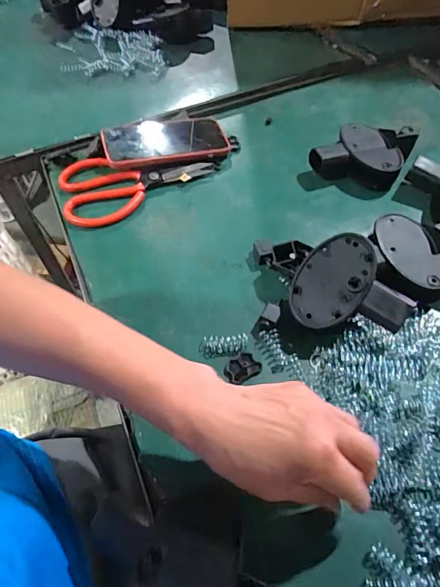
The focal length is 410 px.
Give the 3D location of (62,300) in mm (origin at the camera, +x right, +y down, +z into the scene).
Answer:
(-111, 5, 289)

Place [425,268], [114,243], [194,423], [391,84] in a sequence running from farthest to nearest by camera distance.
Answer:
[391,84]
[114,243]
[425,268]
[194,423]

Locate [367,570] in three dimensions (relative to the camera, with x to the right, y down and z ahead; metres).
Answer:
(0.106, 0.200, 0.296)

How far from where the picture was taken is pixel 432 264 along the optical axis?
41.6cm

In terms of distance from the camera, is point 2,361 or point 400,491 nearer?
point 2,361

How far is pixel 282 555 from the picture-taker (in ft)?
0.99

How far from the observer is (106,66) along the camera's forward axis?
68.1cm

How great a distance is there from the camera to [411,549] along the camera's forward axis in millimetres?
300

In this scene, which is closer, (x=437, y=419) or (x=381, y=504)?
(x=381, y=504)

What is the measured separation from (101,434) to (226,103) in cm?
48.3

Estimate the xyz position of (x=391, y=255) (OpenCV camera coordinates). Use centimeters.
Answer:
(17.5, -3.9, 42.0)

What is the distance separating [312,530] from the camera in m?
0.31

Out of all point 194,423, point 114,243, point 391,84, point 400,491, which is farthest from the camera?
point 391,84

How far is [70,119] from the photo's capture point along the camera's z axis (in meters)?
0.62

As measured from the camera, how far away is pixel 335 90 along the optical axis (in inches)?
24.47

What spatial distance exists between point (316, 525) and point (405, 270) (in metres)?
0.25

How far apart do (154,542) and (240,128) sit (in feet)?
1.68

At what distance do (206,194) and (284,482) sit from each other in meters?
0.36

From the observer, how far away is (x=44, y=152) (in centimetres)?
55.4

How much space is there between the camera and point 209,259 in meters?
0.46

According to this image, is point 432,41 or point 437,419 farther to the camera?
point 432,41

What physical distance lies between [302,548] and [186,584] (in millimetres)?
94

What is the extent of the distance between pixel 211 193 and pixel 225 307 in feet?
0.57
